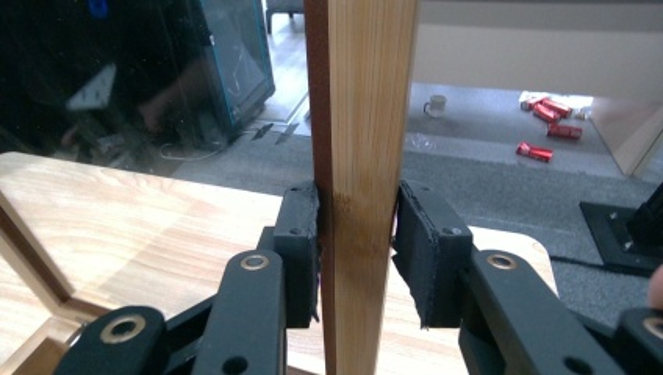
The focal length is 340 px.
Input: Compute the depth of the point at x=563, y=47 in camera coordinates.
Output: 1.24 m.
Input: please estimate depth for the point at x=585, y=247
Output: 1.17 m.
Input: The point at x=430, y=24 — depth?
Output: 1.33 m.
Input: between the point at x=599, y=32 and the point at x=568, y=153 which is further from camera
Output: The point at x=568, y=153.
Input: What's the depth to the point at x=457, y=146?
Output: 1.68 m.
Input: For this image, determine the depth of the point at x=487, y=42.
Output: 1.31 m.
